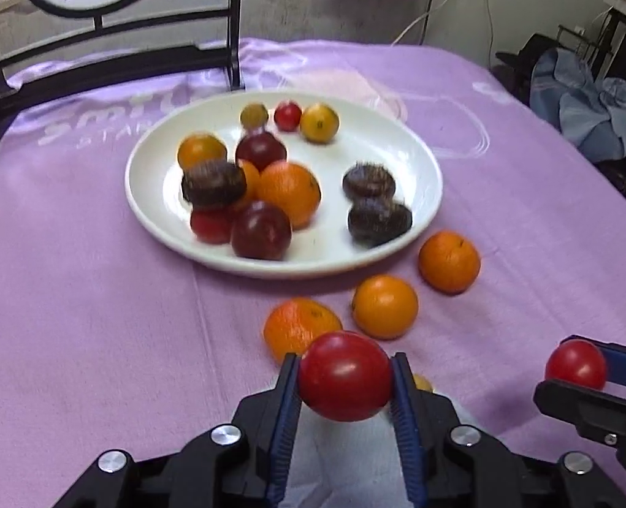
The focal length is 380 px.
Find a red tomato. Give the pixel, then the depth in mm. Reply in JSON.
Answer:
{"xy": [345, 385], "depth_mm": 102}

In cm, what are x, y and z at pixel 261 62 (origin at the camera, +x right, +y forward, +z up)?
(-8.0, 50.2, 28.2)

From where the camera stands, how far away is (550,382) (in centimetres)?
12.0

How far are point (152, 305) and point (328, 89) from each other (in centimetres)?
33.9

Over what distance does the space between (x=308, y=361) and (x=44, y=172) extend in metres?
0.353

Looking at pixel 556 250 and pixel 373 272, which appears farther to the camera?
pixel 556 250

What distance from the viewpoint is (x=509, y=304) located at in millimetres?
248

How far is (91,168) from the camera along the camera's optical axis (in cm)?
30.9

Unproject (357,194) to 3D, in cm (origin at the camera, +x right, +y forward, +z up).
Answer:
(3.4, 28.9, 4.6)

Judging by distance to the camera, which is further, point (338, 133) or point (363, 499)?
point (338, 133)

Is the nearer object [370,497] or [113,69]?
[370,497]

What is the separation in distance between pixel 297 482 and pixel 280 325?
0.270 ft

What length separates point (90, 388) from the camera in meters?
0.181

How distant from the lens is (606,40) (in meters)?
0.961

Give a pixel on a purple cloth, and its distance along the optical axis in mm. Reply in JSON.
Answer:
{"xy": [43, 298], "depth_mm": 216}

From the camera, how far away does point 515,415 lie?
19.0 centimetres

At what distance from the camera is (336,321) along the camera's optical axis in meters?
0.198

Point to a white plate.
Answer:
[411, 212]

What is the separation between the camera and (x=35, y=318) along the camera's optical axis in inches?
8.06

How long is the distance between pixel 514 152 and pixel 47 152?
1.744ft
